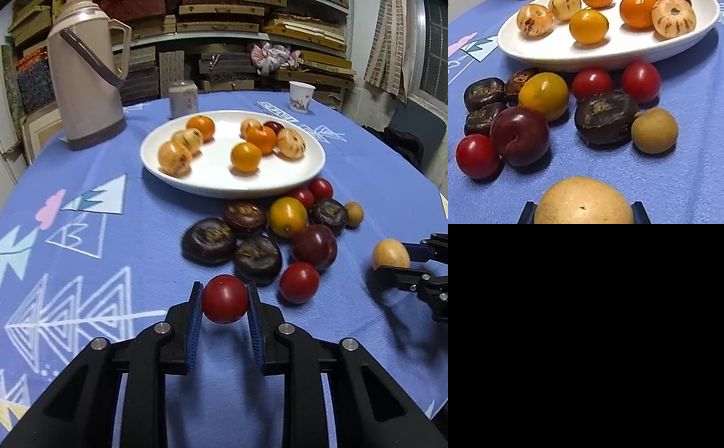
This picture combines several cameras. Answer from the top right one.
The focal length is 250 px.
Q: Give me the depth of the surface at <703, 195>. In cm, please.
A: 12.7 cm.
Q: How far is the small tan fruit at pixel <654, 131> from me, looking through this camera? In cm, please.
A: 14.5 cm.
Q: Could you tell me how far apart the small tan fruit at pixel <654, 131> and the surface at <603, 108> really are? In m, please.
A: 0.039 m.
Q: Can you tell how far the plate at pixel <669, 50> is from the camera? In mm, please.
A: 193 mm.
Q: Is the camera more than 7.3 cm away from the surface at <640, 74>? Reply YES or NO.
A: YES.
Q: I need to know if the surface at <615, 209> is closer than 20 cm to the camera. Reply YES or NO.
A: YES.
